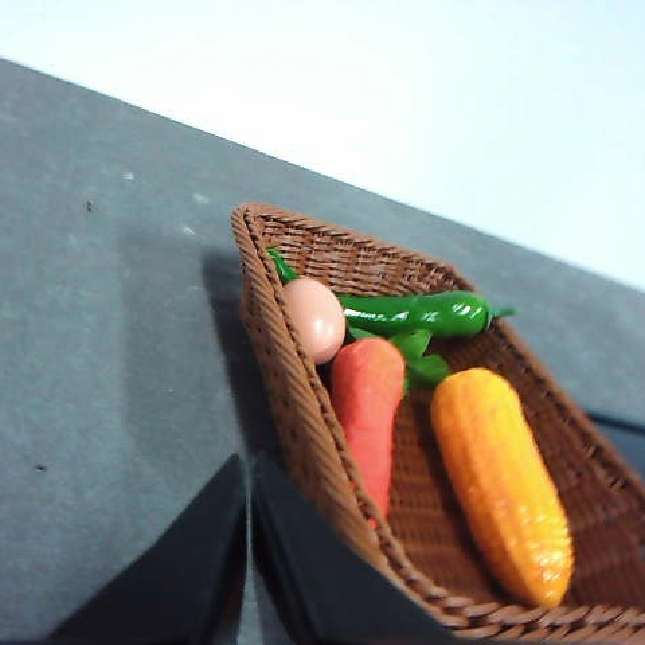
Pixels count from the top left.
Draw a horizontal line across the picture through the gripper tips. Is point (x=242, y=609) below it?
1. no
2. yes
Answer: 2.
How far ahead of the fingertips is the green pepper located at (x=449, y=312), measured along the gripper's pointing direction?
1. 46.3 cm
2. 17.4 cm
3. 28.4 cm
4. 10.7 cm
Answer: 3.
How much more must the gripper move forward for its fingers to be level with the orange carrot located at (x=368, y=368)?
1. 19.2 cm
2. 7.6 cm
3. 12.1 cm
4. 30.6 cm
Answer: 1.
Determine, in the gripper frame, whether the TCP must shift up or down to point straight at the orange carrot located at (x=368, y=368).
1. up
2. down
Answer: 2.
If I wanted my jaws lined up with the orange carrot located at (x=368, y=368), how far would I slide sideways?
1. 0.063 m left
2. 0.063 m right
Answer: 2.
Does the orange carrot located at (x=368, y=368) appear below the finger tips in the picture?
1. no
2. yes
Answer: 1.
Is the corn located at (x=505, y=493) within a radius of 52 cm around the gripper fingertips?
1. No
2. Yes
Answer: 2.
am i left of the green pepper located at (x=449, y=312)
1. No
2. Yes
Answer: 2.
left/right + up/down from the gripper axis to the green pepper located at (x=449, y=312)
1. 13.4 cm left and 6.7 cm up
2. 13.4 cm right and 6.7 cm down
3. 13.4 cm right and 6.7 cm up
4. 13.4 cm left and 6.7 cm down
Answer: 2.
